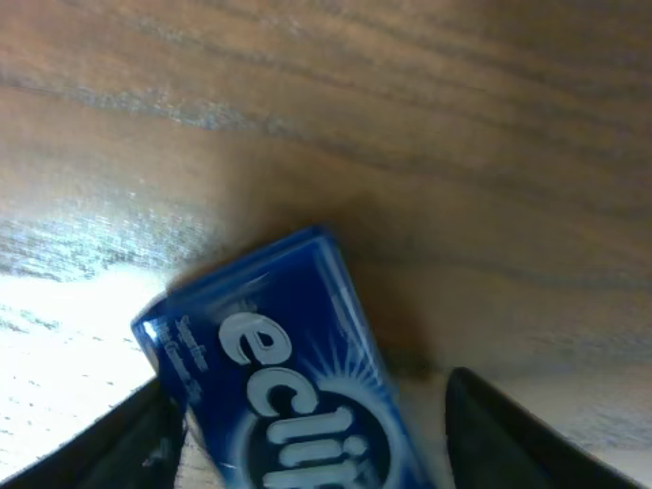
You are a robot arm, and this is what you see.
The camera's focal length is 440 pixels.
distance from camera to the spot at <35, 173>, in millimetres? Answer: Its depth is about 89 millimetres.
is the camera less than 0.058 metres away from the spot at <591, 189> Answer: no
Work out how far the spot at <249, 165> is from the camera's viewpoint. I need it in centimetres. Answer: Approximately 9.3 centimetres.
